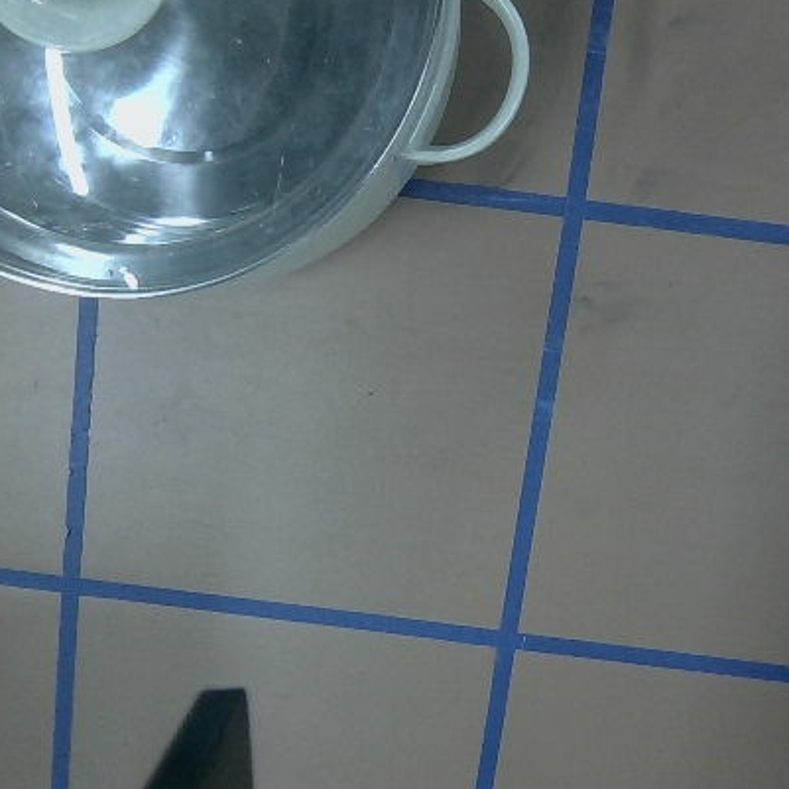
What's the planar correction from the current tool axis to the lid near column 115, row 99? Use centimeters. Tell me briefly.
Move 15.1 cm to the left and 14.7 cm up.
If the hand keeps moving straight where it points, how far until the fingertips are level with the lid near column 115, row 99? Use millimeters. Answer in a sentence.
In the gripper's forward direction, the gap from the tips to the lid near column 115, row 99 measures 226 mm.
